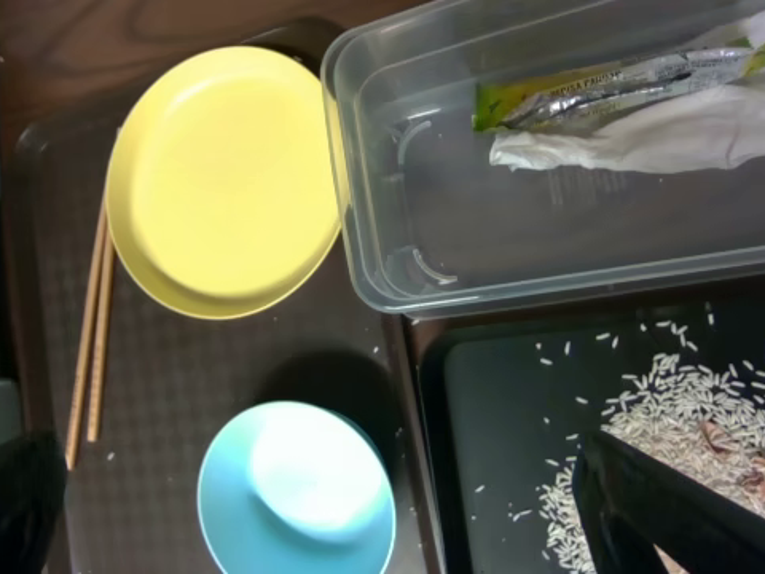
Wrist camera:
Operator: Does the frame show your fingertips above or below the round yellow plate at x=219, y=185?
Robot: below
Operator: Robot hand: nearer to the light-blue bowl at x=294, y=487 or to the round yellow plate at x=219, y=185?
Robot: the light-blue bowl
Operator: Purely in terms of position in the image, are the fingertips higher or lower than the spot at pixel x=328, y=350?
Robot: lower
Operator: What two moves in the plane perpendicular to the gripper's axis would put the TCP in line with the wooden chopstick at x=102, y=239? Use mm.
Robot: 164 millimeters left and 63 millimeters down
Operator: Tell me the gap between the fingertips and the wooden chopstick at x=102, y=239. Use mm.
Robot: 351 millimeters
